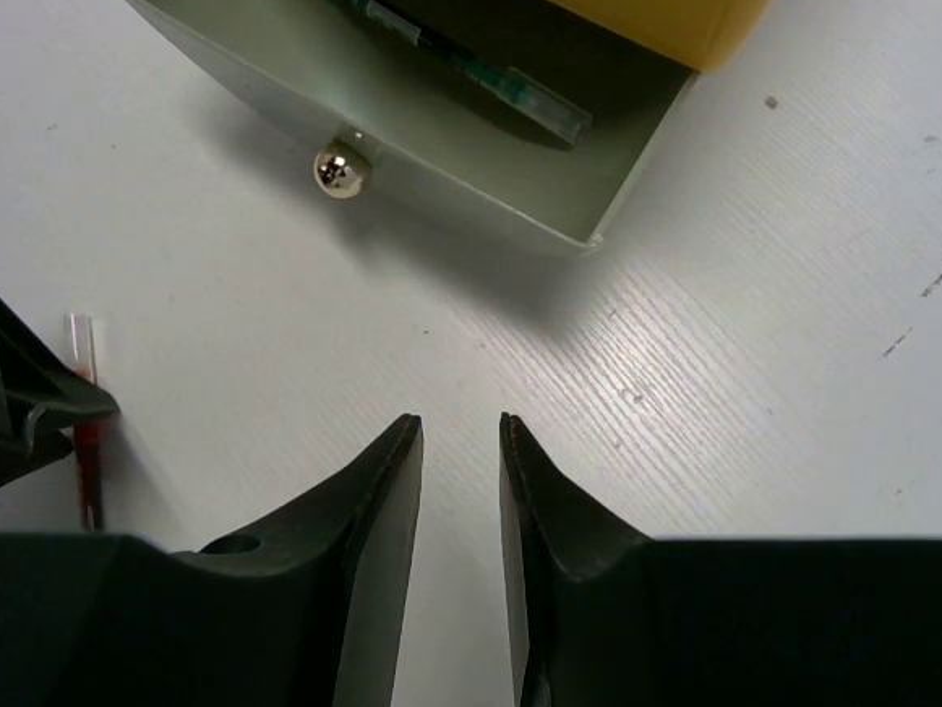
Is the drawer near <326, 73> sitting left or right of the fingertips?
Easy: left.

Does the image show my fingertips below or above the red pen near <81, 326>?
In the image, the fingertips are below the red pen near <81, 326>.

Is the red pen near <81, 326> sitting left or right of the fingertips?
Easy: left.

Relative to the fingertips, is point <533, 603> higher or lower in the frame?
Point <533, 603> is lower in the frame.

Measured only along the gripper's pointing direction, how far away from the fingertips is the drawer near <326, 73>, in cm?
22.9 centimeters from the fingertips.

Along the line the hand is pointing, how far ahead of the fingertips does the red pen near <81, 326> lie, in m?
About 0.133 meters, forward only.

